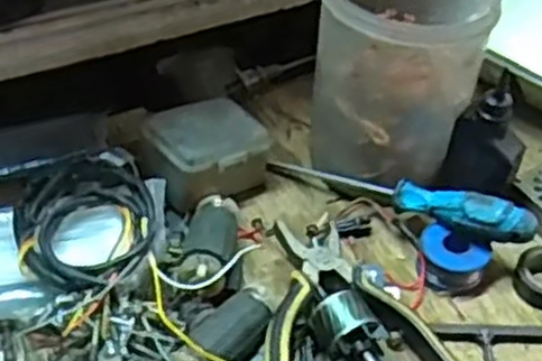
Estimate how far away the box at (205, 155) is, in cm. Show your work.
Edge pixels: (147, 169), (269, 134)
Physical size across the view ≈ 10.4 cm
Size in the image = √((269 − 147)² + (169 − 134)²) = 127 px
Focal length ≈ 840 px
Depth = focal length × physical size / size in the image = 840 × 10.4 / 127 = 68.8 cm
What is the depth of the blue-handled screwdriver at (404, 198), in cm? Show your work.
Edge pixels: (268, 164), (536, 231)
Physical size across the view ≈ 22.4 cm
Size in the image = √((536 − 268)² + (231 − 164)²) = 276 px
Depth = focal length × physical size / size in the image = 840 × 22.4 / 276 = 68.2 cm
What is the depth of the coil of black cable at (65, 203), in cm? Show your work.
Edge pixels: (12, 221), (155, 221)
Physical size across the view ≈ 10.1 cm
Size in the image = 155 − 12 = 143 px
Depth = focal length × physical size / size in the image = 840 × 10.1 / 143 = 59.3 cm
